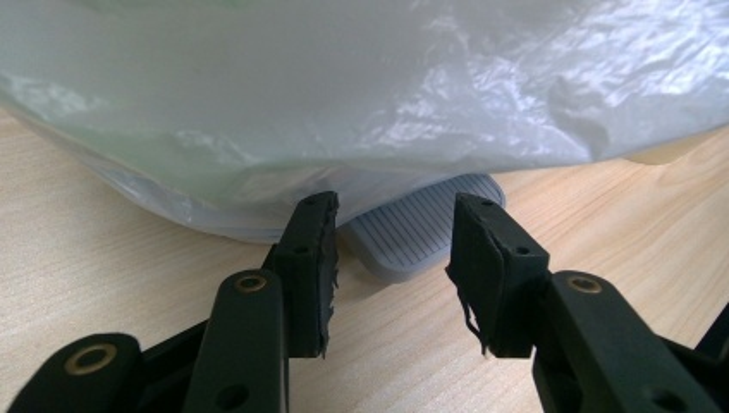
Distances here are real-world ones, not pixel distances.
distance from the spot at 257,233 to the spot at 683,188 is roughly 33.7 centimeters
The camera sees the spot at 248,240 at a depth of 14.6 centimeters.
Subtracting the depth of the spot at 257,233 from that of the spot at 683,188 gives 15.3 centimeters.
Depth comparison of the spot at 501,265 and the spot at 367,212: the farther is the spot at 367,212.
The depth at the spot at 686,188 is 30.1 centimeters.
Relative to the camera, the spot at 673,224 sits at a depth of 26.4 centimeters.
